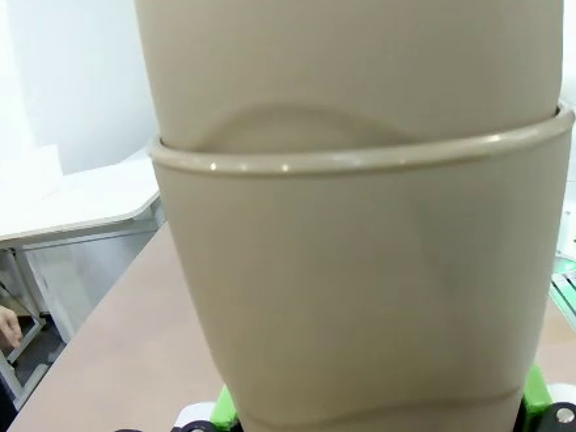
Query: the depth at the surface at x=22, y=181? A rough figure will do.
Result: 1.32 m
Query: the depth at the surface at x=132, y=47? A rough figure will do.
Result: 2.75 m
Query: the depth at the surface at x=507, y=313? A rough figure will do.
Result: 0.07 m
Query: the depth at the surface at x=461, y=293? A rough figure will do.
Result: 0.07 m
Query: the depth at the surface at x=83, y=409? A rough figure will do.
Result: 0.45 m
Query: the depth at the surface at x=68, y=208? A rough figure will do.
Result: 1.23 m
